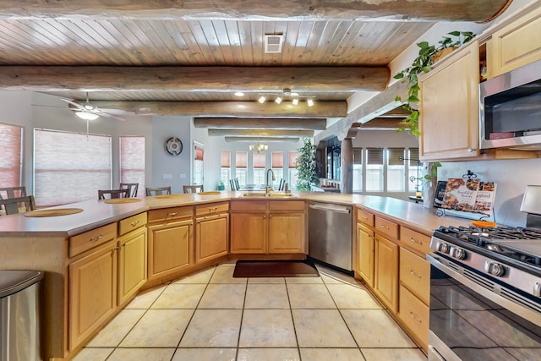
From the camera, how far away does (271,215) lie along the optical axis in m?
3.19

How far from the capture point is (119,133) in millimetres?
5605

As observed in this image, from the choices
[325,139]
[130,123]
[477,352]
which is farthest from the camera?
[325,139]

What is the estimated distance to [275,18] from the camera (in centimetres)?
170

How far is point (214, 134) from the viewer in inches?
299

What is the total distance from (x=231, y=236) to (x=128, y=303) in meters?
1.35

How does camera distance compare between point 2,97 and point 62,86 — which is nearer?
point 62,86

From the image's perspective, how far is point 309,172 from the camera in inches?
287

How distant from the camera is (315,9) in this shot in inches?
64.7

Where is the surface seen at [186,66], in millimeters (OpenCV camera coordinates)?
(-1111, -1507, 3066)

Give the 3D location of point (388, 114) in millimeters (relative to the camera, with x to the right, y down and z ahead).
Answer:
(2462, -1377, 4848)

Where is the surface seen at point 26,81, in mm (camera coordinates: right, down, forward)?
(-3192, -1294, 3039)

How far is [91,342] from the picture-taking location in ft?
5.69

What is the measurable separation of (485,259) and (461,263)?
15 cm

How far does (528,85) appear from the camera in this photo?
116cm

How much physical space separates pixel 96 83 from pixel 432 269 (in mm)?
4088

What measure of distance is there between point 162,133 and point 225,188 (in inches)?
157

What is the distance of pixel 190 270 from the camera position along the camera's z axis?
2.83 metres

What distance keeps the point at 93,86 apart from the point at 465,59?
3984mm

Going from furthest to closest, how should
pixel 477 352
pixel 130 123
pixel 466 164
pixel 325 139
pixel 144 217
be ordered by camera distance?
pixel 325 139, pixel 130 123, pixel 144 217, pixel 466 164, pixel 477 352

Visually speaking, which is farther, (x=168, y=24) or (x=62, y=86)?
(x=62, y=86)

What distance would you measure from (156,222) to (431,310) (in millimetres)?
2458

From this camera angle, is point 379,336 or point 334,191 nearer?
point 379,336
